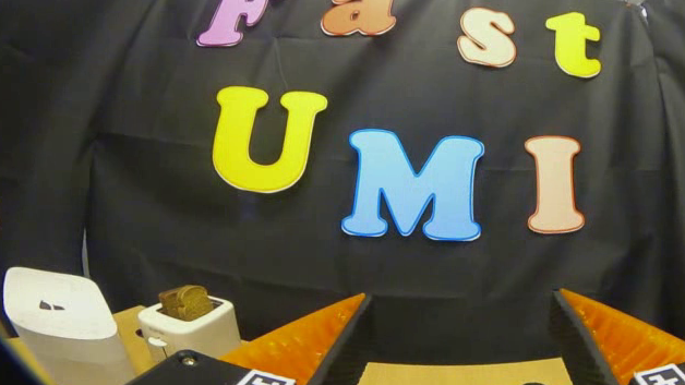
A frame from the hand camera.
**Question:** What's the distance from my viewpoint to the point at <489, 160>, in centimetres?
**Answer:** Its depth is about 92.6 centimetres.

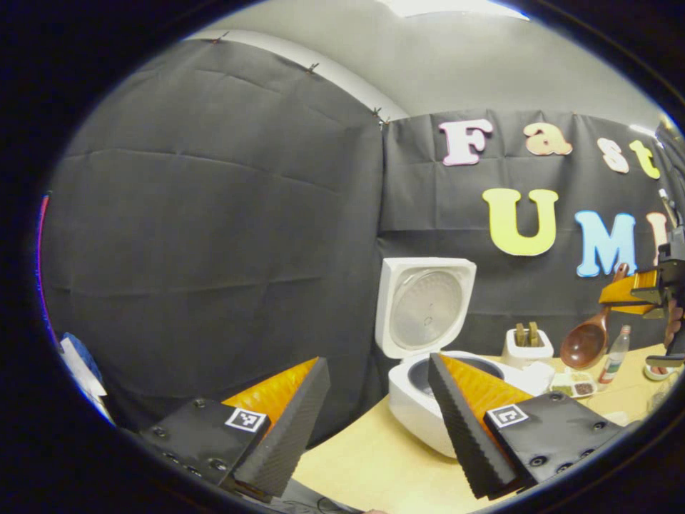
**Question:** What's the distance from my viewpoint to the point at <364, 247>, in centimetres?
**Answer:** Its depth is about 111.9 centimetres.

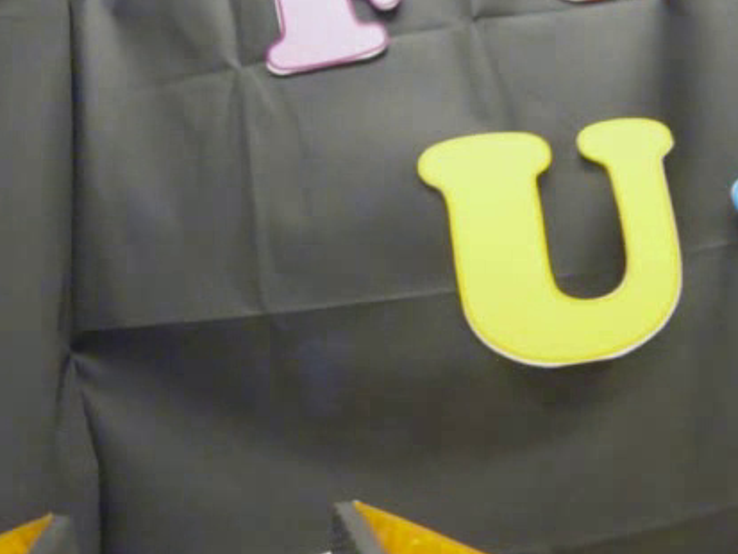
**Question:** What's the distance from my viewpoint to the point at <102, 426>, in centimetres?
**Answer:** Its depth is about 74.8 centimetres.

